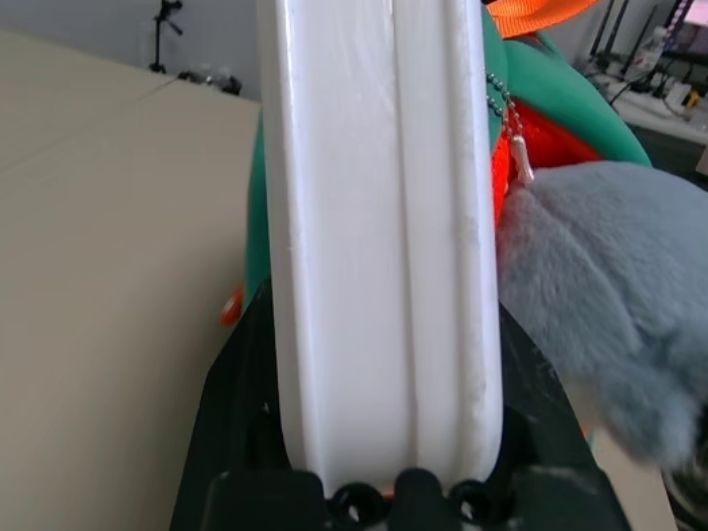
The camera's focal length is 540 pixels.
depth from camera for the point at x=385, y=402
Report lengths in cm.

around 7.2 centimetres

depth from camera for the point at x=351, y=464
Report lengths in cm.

around 7.1 centimetres

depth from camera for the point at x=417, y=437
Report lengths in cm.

around 7.2 centimetres

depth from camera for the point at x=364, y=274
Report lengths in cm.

around 7.2 centimetres

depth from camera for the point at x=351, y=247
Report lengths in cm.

around 7.1 centimetres

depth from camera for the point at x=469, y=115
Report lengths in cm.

around 7.2 centimetres

